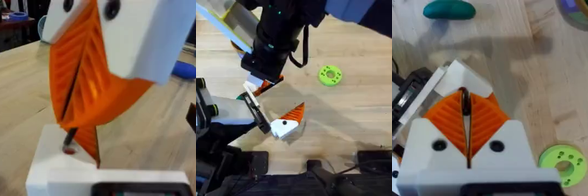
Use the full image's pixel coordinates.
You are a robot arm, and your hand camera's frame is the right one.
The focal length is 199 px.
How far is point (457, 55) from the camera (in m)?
0.383
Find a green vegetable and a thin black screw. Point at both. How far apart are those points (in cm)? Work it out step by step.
Green vegetable: at (448, 9), depth ≈ 33.8 cm
Thin black screw: at (464, 100), depth ≈ 18.8 cm
Gap across the image ≈ 15.3 cm
Depth gap = 33.8 - 18.8 = 15.0 cm
Distance = sqrt(gap across the image^2 + depth gap^2) = sqrt(15.3^2 + 15.0^2) = 21.4 cm
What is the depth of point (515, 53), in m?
0.371
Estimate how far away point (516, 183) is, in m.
0.101
